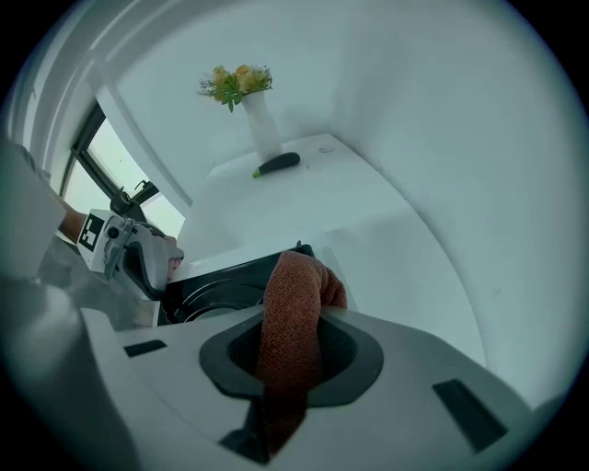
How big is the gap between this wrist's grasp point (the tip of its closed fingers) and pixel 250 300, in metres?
0.041

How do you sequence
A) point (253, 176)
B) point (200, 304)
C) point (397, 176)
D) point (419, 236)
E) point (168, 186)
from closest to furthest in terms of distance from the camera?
point (200, 304) < point (419, 236) < point (397, 176) < point (253, 176) < point (168, 186)

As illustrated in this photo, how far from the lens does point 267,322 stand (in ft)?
0.229

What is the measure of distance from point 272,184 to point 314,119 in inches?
17.37

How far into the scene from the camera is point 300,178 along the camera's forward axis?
1.244 feet

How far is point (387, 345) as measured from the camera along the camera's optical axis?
44 millimetres

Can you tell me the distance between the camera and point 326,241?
242mm

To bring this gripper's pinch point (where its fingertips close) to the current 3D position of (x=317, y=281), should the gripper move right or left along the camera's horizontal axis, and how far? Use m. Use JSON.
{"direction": "right", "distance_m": 0.026}

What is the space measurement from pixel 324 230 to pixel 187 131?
79.8 centimetres

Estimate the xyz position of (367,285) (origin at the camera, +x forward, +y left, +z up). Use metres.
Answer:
(0.183, -0.111, -0.076)

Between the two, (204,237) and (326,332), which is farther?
(204,237)

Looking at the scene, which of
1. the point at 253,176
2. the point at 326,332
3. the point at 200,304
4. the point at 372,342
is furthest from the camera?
the point at 253,176

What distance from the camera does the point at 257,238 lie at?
0.283 meters

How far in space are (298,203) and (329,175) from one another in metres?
0.134

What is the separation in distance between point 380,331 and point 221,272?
15.6 centimetres

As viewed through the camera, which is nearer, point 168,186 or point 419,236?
point 419,236

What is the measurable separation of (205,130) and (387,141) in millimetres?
750

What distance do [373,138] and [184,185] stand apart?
989 mm

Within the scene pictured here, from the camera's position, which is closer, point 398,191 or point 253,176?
point 398,191

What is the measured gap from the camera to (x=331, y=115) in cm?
50.1

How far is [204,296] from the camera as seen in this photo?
13.5 centimetres

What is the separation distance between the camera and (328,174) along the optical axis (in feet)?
1.191

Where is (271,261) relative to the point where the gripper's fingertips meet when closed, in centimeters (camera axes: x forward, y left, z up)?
(3.5, 1.5, 2.4)

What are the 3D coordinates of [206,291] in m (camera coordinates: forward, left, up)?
(0.139, 0.098, -0.066)

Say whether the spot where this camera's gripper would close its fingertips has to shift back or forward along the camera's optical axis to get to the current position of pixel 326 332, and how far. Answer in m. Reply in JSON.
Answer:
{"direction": "back", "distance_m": 0.033}

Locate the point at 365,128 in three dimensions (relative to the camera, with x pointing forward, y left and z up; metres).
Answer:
(0.327, -0.220, 0.316)

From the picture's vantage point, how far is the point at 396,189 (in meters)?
0.281
